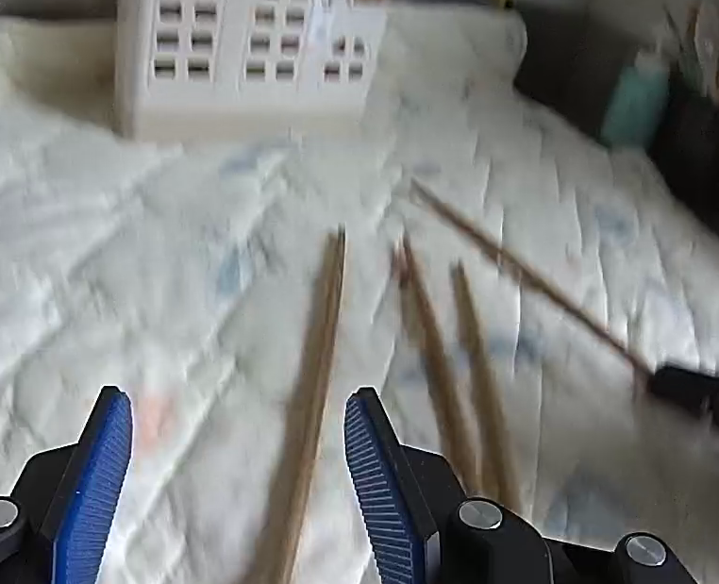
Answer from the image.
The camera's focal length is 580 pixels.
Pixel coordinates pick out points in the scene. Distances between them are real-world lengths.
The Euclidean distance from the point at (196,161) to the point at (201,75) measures 5.8 centimetres.
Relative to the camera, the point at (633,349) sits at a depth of 31.6 centimetres.
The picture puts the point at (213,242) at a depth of 29.2 centimetres.
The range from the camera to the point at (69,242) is 26.2 centimetres.
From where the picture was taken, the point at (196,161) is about 35.3 centimetres away.
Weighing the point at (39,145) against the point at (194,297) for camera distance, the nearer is the point at (194,297).
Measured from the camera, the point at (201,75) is 34.9 centimetres away.
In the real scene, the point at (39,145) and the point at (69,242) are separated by 11.1 centimetres, point to point.
